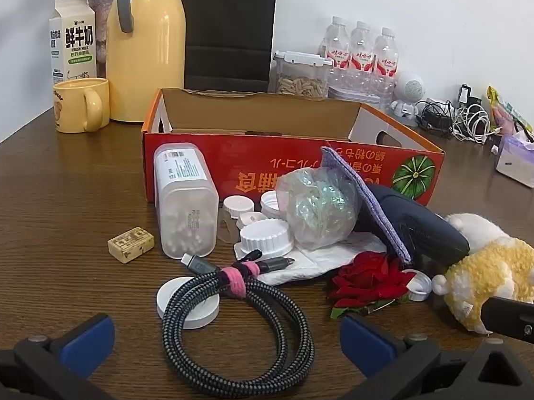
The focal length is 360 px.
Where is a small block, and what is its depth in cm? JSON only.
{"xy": [133, 243], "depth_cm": 26.7}
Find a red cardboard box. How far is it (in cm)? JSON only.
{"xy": [252, 140], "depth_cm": 31.4}
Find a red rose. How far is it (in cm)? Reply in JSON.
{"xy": [369, 279], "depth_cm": 21.6}
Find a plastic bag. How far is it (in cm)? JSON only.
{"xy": [319, 202], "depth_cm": 24.1}
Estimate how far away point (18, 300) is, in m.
0.22
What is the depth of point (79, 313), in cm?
21.7
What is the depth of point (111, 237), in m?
0.29
